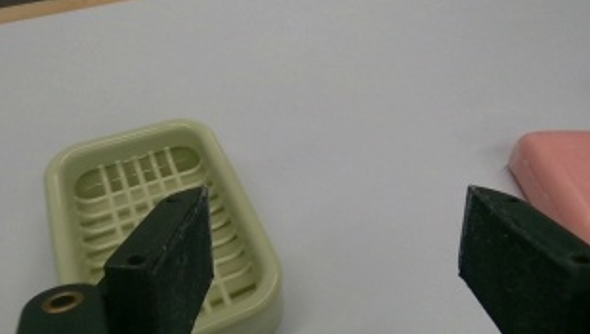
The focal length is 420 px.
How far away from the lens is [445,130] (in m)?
0.29

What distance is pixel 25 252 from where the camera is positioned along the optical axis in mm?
206

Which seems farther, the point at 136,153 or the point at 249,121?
the point at 249,121

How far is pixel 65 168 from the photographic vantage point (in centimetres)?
20.5

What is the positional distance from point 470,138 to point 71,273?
249 mm

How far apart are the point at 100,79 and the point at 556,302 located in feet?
1.02

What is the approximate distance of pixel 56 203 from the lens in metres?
0.19

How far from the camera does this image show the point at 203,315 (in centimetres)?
17.2

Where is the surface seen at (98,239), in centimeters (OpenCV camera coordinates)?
(-9.4, 3.5, 19.7)

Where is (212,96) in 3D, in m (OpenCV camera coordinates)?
(-0.058, -0.050, 0.298)

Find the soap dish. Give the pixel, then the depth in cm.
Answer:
[126, 178], 22.3 cm

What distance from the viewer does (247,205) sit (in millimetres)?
196

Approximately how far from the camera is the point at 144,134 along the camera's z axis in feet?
0.74

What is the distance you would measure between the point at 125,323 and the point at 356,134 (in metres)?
0.23

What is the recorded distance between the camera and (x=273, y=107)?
0.29 metres

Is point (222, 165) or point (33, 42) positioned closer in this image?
point (222, 165)

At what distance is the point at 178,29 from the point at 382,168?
21.4cm

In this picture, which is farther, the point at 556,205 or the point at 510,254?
the point at 556,205
